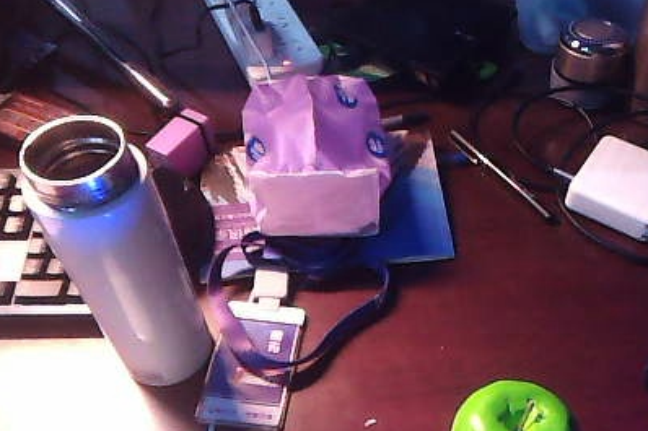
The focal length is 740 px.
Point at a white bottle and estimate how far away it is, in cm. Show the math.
Location: (88, 192)
Endpoints: (70, 276), (168, 221)
Size in the image = √((168 - 70)² + (276 - 221)²) = 112 px
Actual size ≈ 6.5 cm
Distance = focal length × actual size / size in the image = 740 × 6.5 / 112 = 42.9 cm
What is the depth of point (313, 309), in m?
0.582
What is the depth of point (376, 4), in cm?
77.8
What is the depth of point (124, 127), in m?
0.706
